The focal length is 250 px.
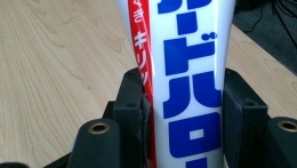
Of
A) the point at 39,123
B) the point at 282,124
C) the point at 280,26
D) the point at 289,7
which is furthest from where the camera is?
the point at 289,7

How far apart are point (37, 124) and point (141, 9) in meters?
0.23

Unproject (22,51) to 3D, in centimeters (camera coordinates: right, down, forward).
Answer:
(-16.2, -4.2, 32.5)

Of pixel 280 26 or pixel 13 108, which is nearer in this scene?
pixel 13 108

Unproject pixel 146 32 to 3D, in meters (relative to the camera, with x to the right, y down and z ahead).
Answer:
(0.000, -0.016, 0.079)

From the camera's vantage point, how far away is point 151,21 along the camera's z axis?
0.255 ft

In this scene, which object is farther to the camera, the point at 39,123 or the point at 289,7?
the point at 289,7

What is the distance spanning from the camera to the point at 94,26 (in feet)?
1.18

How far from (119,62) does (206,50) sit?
249mm

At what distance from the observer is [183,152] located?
8.4 centimetres

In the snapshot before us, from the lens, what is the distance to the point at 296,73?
115.1 cm

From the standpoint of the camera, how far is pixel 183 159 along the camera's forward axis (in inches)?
3.32

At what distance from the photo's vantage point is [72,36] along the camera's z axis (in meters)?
0.35

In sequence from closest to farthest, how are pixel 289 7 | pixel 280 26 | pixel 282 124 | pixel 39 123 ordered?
1. pixel 282 124
2. pixel 39 123
3. pixel 280 26
4. pixel 289 7

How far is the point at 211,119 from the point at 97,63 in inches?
9.99

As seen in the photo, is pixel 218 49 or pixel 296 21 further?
pixel 296 21

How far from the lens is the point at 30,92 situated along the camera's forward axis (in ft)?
0.95

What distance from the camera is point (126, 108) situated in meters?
0.07

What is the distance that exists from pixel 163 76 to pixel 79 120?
0.686 ft

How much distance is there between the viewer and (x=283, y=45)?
1.26 m

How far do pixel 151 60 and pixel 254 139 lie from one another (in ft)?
0.13

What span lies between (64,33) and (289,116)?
0.31m

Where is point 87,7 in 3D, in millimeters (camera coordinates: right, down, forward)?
(-96, -121, 388)
